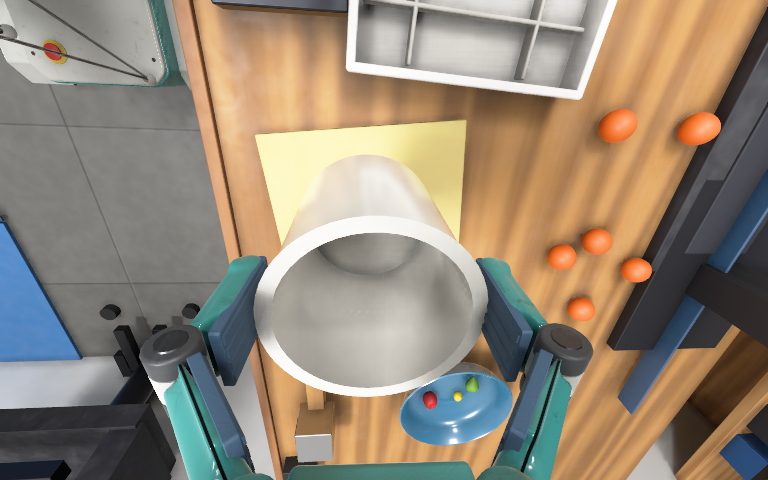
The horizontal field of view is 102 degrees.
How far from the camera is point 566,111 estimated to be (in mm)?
336

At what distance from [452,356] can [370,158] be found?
0.366 ft

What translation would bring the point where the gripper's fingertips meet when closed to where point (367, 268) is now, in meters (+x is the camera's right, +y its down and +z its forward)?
(-0.006, 0.000, 0.073)

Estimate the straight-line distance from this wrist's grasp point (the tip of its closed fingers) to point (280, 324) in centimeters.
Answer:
4.1

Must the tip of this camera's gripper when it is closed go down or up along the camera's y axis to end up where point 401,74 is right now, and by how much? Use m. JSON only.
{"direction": "up", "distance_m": 0.164}

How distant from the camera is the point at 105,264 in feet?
3.938

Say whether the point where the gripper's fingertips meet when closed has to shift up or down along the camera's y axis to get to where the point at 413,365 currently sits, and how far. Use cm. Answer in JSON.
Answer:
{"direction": "down", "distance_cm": 3.9}

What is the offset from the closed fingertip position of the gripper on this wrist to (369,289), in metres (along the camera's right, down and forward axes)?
(-0.004, 0.012, 0.063)

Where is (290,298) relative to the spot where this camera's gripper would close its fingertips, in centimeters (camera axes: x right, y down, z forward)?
(-3.8, 0.8, 0.8)

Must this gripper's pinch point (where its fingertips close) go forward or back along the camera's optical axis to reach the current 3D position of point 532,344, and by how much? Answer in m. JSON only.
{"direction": "back", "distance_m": 0.031}

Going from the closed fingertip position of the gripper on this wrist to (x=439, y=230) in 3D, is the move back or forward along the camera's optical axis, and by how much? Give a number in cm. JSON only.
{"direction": "back", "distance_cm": 3.1}

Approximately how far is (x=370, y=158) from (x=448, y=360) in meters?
0.112

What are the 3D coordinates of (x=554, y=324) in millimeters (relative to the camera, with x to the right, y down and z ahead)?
(54, 27, 98)

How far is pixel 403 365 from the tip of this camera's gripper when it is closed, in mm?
44

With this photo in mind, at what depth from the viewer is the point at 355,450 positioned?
0.603 meters

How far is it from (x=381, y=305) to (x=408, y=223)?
0.094 meters

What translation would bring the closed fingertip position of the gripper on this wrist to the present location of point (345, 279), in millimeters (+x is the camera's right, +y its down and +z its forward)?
(-20, 6, 66)

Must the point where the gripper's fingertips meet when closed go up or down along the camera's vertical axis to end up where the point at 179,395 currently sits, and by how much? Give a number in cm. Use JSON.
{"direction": "down", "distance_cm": 2.1}

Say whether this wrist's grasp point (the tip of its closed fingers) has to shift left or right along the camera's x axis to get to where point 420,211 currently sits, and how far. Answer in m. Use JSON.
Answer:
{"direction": "right", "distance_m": 0.019}

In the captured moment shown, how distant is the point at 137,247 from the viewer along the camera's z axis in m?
1.178
